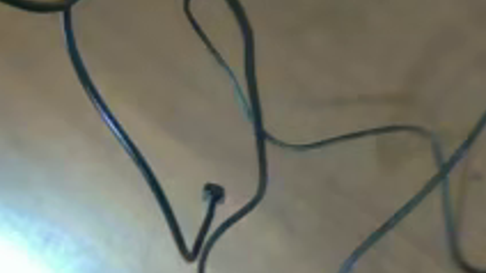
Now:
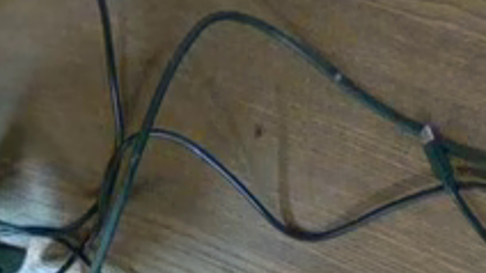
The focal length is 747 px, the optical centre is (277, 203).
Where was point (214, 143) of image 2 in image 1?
[432, 178]
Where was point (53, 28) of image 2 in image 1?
[329, 60]
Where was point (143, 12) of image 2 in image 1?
[406, 70]
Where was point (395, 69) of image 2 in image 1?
out of view
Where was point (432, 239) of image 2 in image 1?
out of view
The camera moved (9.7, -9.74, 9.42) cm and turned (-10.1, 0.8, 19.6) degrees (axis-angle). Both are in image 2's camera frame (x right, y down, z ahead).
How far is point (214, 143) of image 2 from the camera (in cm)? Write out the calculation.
Same point in image 1: (432, 178)
Lens distortion: small
With the camera's turn undone = (432, 178) rotated by (10.1, -0.8, -19.6) degrees = (385, -4)
Disparity in x = 385 - 214 = 171 px
Pixels from centre = 385 - 277 = 108 px
Depth = (focal length * move right - pixels from centre * move ahead) / disparity = (747 * 9.7 - 108 * 9.42) / 171 = (7245.9 - 1017.36) / 171 = 6228.54 / 171 = 36.4 cm
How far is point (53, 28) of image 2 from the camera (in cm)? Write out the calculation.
Same point in image 1: (329, 60)
Lens distortion: small
With the camera's turn undone = (329, 60) rotated by (10.1, -0.8, -19.6) degrees = (244, -88)
Disparity in x = 244 - 53 = 191 px
Pixels from centre = 244 - 277 = -33 px
Depth = (focal length * move right - pixels from centre * move ahead) / disparity = (747 * 9.7 - (-33) * 9.42) / 191 = (7245.9 - (-310.86)) / 191 = 7556.76 / 191 = 39.6 cm
